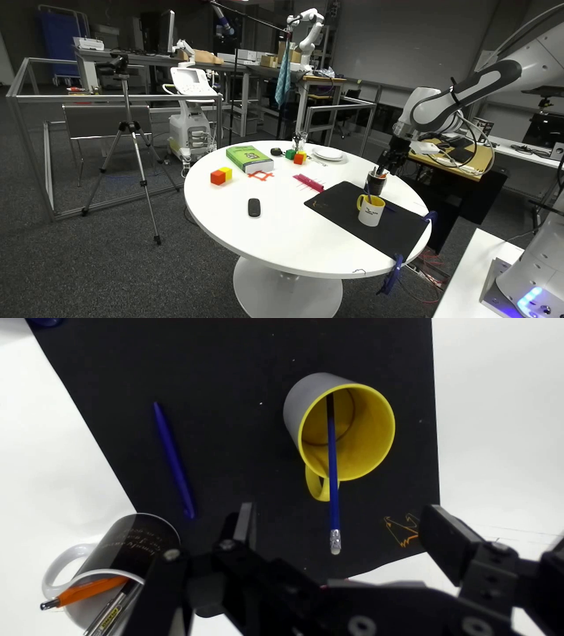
Work out how far the orange pen at (90, 590) is from the camera's viewpoint. No need to be exact. -> around 0.29 metres
The white handle at (50, 570) or the blue pencil at (333, 450), which one's closer? -> the blue pencil
How far away does the blue pen at (174, 459) sit from the point where this was shot? No need to be exact. -> around 0.33 metres
What's the camera-distance offset of the spot at (443, 457) beyond the spot at (91, 426)? No need to be exact. -> around 0.06 metres
The spot at (170, 624) is how far from the camera? No need to be exact. -> around 0.08 metres
Could you check if the spot at (143, 397) is closer to the camera than 0.1 metres? -> nope
Please report the distance between the lens and the spot at (374, 431). No need to be exact. -> around 0.28 metres
Of the two, the spot at (38, 399) and the spot at (546, 560), which one is farther back? -> the spot at (38, 399)
